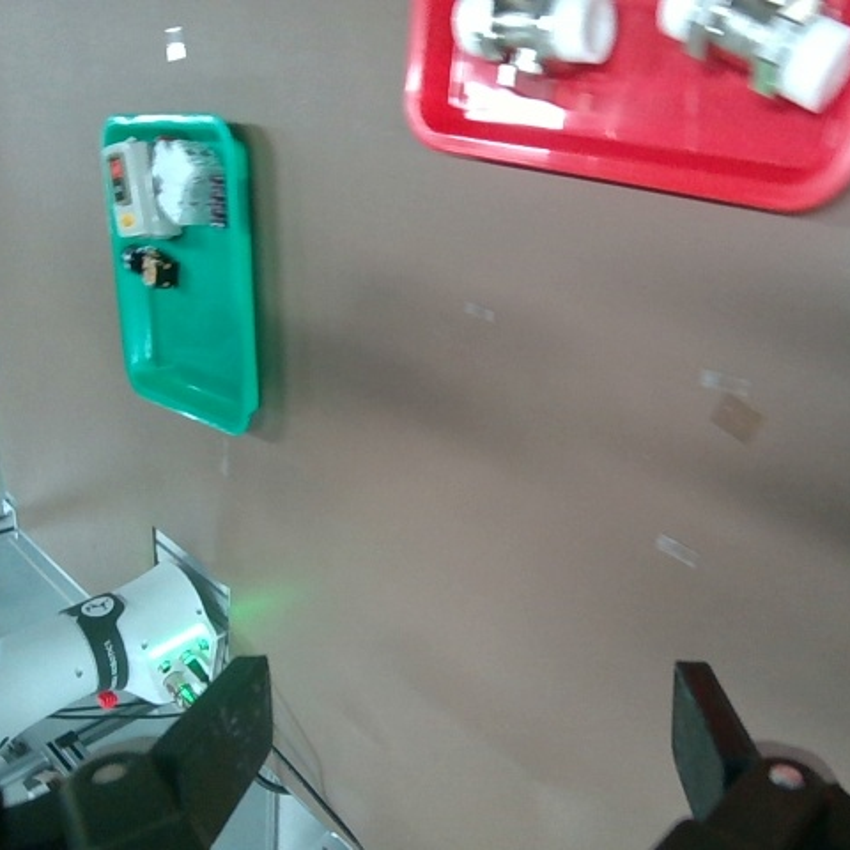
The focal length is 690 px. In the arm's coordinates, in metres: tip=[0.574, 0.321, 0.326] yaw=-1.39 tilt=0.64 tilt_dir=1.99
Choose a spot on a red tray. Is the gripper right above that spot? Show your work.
Red tray: at (652, 119)
Spot straight below the gripper: (816, 410)
Gap right in the picture ~ -0.118 m
Gap up in the picture ~ 0.180 m
Picture right, in the arm's axes = (cos(yaw), sin(yaw)) = (cos(-1.39), sin(-1.39)) = (0.180, -0.984)
Picture up, in the arm's axes = (-sin(yaw), cos(yaw)) = (0.984, 0.180)
Move = gap right * picture right + gap up * picture up = -0.118 * (0.180, -0.984) + 0.180 * (0.984, 0.180) = (0.156, 0.149) m
Goal = tip + move = (0.574, 0.321) + (0.156, 0.149) = (0.730, 0.470) m
Length of the move = sqrt(0.156**2 + 0.149**2) = 0.216 m
Lined up (within 0.02 m)? 0.216 >= 0.02, so no
